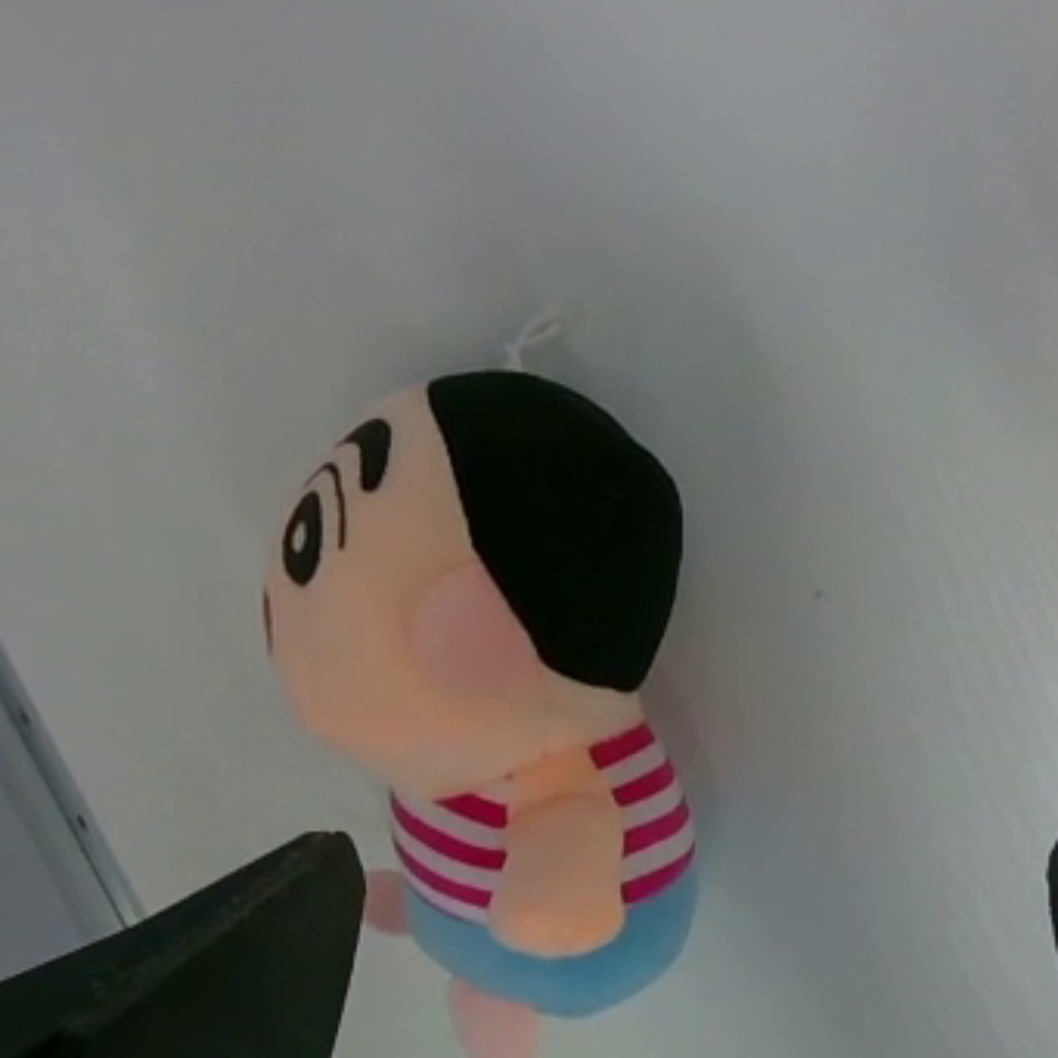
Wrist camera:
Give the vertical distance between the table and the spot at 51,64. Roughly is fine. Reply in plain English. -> It's 0 mm up.
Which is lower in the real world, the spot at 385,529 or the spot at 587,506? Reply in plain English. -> The spot at 587,506 is lower.
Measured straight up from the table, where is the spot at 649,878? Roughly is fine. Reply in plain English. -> It's 64 mm up.
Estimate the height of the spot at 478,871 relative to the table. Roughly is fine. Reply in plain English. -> It's 83 mm up.
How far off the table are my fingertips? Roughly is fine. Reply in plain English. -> The drop is 196 mm.
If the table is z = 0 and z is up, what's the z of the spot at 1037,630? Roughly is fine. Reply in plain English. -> It's 0 mm up.
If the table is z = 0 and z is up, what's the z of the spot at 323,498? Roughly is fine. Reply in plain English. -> Its height is 96 mm.
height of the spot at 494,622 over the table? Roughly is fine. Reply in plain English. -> It's 103 mm up.
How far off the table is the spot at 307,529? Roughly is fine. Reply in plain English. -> Its height is 97 mm.
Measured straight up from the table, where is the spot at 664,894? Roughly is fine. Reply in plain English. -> It's 59 mm up.
